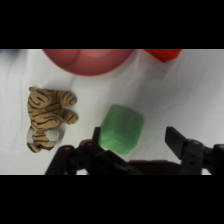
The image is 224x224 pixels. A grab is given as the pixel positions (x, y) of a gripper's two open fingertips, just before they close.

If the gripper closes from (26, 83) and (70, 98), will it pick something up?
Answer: No

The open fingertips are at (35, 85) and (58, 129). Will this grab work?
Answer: Yes

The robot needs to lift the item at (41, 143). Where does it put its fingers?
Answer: [[28, 120], [69, 127]]

